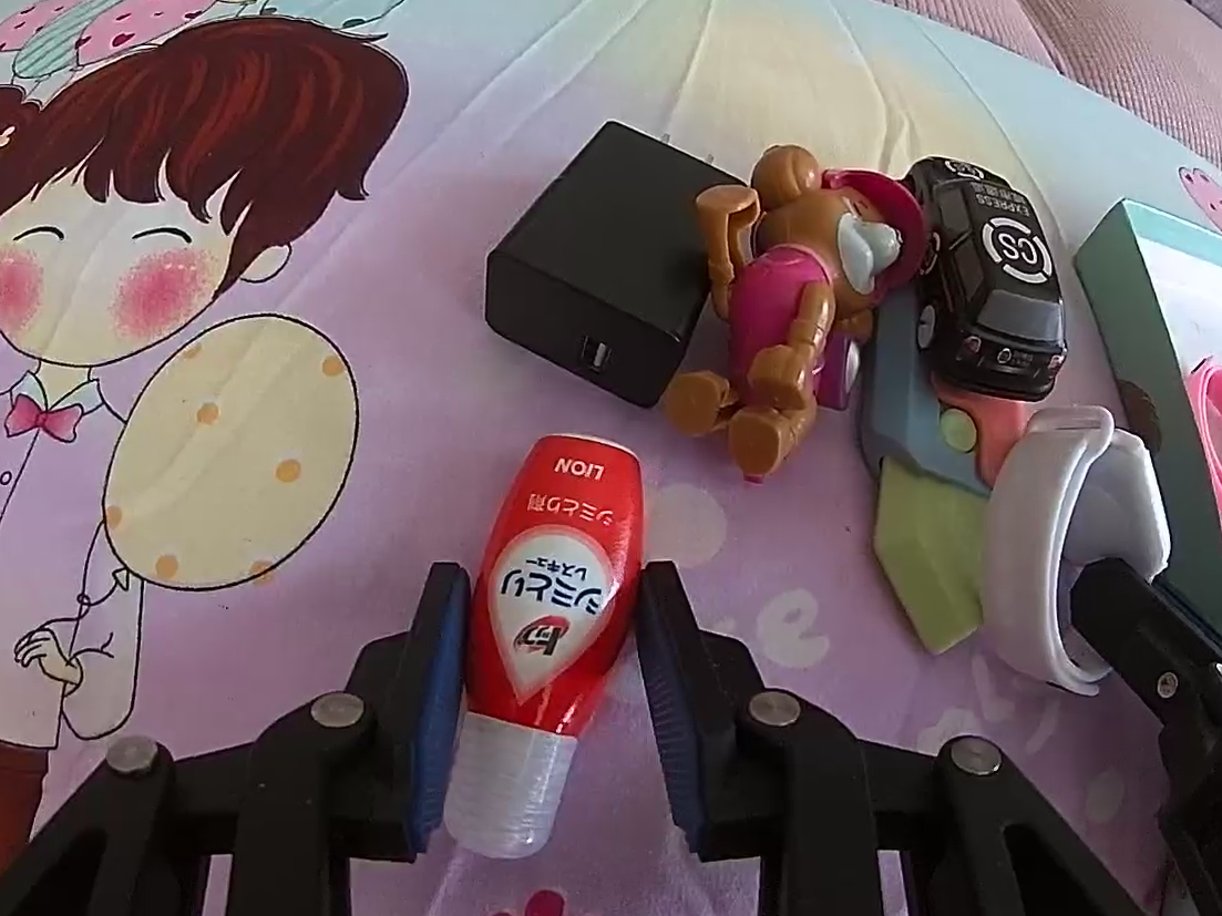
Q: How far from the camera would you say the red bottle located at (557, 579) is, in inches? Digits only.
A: 4.3
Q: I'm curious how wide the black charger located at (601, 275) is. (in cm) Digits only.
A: 3.9
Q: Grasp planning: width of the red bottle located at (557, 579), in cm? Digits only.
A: 2.4
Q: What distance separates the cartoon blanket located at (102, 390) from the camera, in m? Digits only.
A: 0.141
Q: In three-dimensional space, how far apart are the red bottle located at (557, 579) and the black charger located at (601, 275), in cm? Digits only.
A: 5.6
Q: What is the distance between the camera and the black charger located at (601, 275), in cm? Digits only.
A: 12.6
